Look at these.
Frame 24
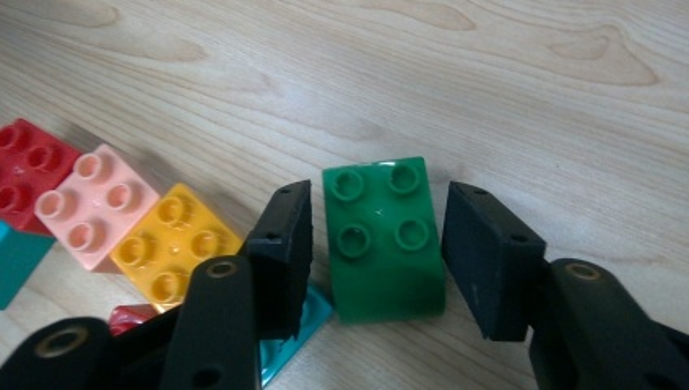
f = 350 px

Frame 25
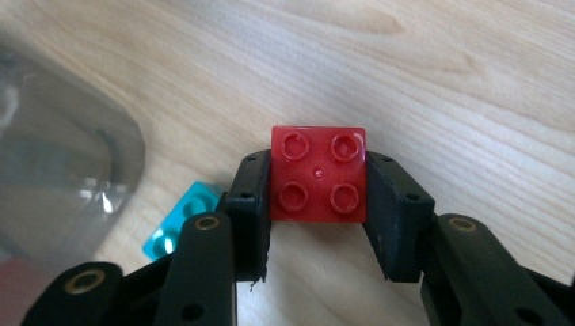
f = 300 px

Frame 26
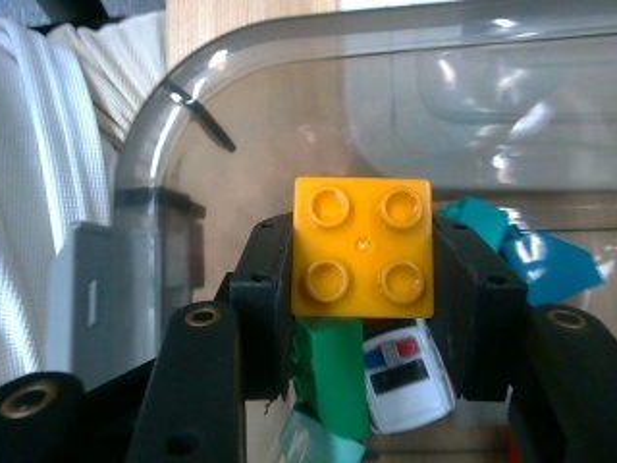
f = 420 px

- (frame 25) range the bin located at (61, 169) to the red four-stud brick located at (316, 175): 11.6 cm
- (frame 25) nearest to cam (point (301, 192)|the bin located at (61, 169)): Point (301, 192)
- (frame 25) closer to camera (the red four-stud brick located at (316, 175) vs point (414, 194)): Point (414, 194)
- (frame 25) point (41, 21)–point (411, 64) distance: 17.6 cm
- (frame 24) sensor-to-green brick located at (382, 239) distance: 10.1 cm
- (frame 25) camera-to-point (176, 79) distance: 13.2 cm
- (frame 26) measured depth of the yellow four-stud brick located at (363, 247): 9.6 cm
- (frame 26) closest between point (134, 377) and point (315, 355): Point (134, 377)
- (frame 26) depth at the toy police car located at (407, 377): 15.4 cm
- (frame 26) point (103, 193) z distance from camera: 25.2 cm
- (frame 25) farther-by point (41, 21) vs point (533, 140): 3.0 cm
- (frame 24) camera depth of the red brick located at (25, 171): 12.1 cm
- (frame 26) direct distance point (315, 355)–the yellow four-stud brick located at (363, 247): 6.6 cm
